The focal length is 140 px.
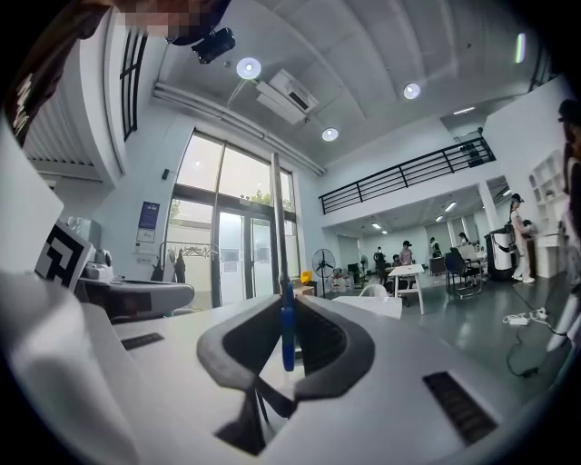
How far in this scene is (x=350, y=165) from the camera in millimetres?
4449

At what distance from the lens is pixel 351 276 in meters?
4.534

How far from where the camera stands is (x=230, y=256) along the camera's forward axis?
9.302 ft

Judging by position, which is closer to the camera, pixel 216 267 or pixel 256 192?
pixel 216 267

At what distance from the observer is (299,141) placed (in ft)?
16.326

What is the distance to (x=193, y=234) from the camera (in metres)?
2.415

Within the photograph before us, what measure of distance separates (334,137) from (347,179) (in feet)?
4.946

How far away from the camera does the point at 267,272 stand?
339.0cm

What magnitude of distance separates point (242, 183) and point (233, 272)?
235.4 cm

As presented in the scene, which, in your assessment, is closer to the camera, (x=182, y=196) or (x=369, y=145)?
(x=182, y=196)

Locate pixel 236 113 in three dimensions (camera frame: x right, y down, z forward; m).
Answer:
(-1.446, -3.046, 2.794)

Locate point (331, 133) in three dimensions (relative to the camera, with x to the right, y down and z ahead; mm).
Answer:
(1281, -3057, 3725)

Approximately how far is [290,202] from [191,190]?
314.4 centimetres

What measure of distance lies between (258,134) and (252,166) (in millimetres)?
965

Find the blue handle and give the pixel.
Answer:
(287,336)

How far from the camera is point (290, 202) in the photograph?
4795mm

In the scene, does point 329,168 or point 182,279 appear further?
point 329,168

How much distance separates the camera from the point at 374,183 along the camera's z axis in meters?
3.832
